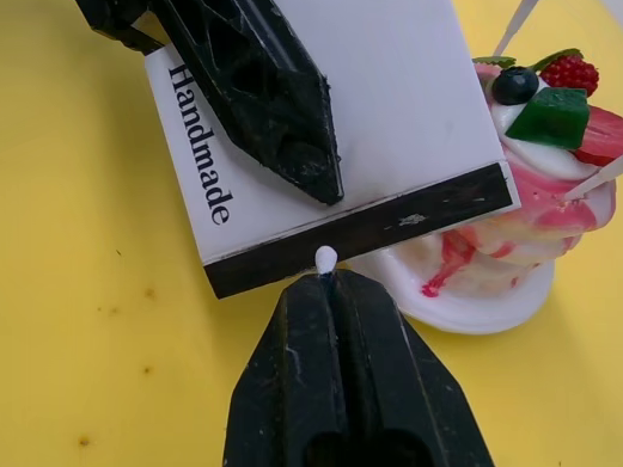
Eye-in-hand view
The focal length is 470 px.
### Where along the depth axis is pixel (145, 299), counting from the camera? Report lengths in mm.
173 mm.

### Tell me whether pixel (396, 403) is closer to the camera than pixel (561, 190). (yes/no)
Yes.

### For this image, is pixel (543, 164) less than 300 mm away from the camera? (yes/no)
Yes.

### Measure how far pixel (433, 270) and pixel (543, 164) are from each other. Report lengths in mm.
57 mm.

